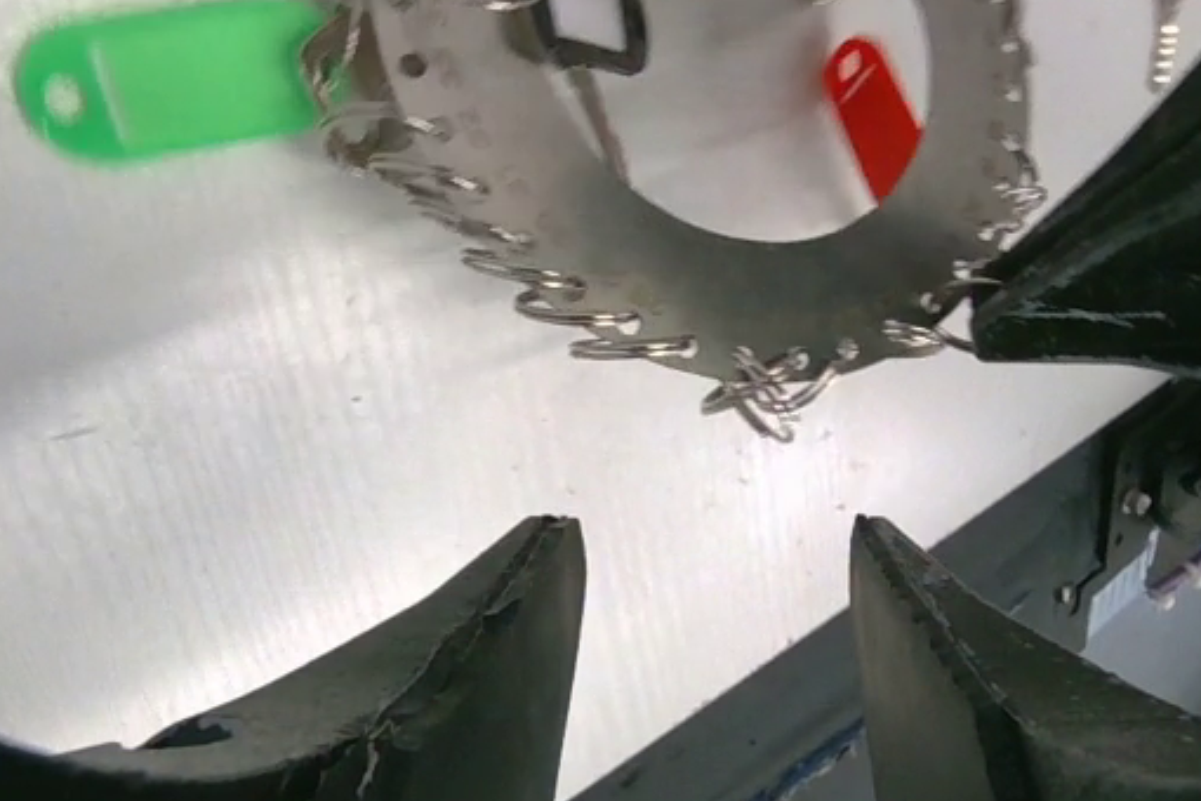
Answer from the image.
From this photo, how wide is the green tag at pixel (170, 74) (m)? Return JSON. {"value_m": 0.023}
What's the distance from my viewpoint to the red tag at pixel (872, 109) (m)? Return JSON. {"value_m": 0.270}
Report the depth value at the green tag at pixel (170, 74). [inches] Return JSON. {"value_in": 6.5}
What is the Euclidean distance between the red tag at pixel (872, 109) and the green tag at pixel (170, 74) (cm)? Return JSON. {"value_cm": 16.9}
